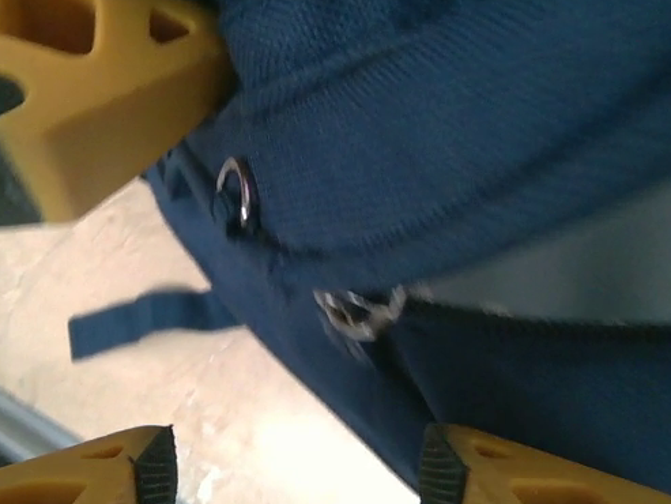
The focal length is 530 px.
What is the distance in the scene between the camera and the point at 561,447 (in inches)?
3.27

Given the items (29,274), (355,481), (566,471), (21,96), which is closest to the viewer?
(21,96)

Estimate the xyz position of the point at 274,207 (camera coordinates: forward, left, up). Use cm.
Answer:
(8.0, 0.9, 0.7)

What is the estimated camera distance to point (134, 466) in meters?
0.073

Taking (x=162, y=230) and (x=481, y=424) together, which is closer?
(x=481, y=424)

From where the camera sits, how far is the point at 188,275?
0.283 meters

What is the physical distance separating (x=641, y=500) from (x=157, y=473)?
0.222ft

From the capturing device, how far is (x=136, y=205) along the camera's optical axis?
0.302 metres

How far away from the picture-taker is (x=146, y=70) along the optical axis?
0.061 m

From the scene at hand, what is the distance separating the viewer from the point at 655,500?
68 mm

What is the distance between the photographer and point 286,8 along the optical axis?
0.065 metres

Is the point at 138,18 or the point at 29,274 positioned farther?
the point at 29,274

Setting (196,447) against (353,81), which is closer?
(353,81)

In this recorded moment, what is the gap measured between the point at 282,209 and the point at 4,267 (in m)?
0.335

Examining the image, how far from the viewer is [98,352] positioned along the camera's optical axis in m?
0.298

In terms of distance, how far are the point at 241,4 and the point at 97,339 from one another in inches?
10.83

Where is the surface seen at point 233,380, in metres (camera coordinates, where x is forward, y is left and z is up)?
(0.264, 0.051, -0.065)

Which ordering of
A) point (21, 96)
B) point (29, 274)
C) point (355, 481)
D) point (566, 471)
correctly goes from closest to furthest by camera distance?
point (21, 96)
point (566, 471)
point (355, 481)
point (29, 274)

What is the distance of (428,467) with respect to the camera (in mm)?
92

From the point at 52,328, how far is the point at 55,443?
68 millimetres

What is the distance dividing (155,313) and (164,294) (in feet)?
0.038

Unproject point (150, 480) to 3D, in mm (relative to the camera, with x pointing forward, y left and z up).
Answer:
(78, 28, -35)

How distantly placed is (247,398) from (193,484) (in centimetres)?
5.5
